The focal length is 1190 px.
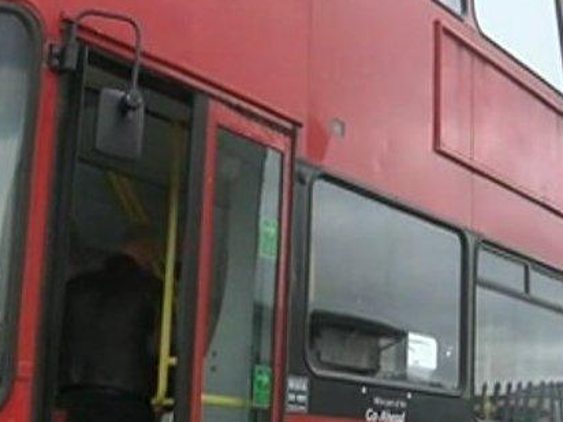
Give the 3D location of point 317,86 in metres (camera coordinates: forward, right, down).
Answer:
(5.35, 0.16, -0.56)

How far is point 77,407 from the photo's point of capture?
4.78 meters

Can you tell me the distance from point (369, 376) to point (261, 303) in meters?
1.05

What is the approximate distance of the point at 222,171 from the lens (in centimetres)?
458

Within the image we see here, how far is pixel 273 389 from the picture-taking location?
4.80 m

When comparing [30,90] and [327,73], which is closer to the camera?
[30,90]

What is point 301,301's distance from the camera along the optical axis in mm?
5126

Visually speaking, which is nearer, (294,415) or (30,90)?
(30,90)

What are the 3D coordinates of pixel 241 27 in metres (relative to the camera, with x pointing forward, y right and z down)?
(4.87, -0.17, -0.75)

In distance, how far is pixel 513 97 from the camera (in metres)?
7.39

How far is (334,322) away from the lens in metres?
5.41

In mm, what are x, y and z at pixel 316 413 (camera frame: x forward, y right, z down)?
(5127, 146, 865)

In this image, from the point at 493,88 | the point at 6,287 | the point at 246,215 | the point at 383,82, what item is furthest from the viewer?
the point at 493,88

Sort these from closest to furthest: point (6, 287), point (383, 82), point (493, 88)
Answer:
point (6, 287) < point (383, 82) < point (493, 88)

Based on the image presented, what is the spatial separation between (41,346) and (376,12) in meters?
2.90

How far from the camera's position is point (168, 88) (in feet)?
14.7

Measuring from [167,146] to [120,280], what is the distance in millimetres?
735

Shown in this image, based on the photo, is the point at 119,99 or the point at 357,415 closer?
the point at 119,99

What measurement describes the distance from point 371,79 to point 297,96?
739 millimetres

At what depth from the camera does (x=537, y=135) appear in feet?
25.3

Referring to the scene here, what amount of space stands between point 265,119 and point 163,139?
0.56 m

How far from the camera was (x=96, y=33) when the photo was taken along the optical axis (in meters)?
4.03

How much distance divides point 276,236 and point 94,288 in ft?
2.55
